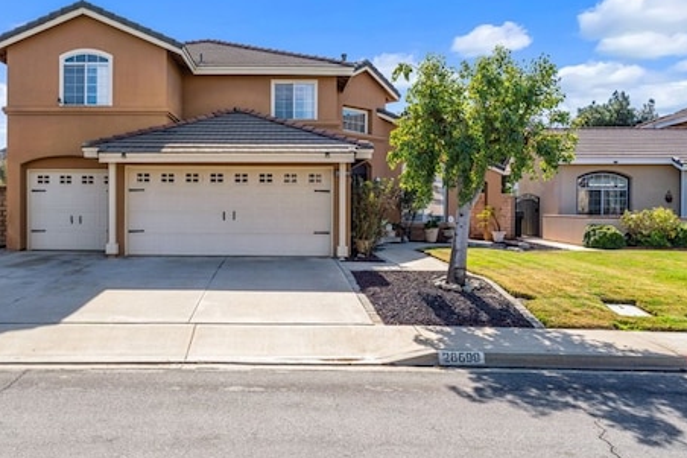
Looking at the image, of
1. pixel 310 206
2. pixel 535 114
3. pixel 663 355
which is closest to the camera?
pixel 663 355

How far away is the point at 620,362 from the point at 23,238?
1511 cm

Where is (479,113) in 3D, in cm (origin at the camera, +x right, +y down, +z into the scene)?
(231, -199, 980)

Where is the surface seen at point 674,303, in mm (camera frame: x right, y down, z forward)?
(5756, 1287, 10494)

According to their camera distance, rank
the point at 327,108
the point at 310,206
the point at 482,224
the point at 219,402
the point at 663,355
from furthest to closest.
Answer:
the point at 482,224, the point at 327,108, the point at 310,206, the point at 663,355, the point at 219,402

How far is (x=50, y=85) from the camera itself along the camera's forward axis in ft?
50.2

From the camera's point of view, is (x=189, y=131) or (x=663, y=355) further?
(x=189, y=131)

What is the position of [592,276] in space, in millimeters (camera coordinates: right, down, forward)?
(5395, 1011, 12898)

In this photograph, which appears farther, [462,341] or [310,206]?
[310,206]

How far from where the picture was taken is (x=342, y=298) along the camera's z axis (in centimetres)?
1013

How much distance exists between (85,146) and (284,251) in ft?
19.3

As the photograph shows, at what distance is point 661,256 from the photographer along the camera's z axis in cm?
1751

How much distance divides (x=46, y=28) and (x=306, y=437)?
15.1m

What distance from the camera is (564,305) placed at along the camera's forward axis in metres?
9.88

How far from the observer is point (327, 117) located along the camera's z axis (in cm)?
1839

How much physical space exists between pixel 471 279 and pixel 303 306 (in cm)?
401

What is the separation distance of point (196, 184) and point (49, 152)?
4684 millimetres

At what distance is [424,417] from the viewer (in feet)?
17.7

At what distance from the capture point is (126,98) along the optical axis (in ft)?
50.7

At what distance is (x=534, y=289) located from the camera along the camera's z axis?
10892mm

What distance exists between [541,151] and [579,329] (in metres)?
3.08

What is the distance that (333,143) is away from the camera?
14615 mm

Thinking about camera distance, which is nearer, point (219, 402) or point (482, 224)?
point (219, 402)
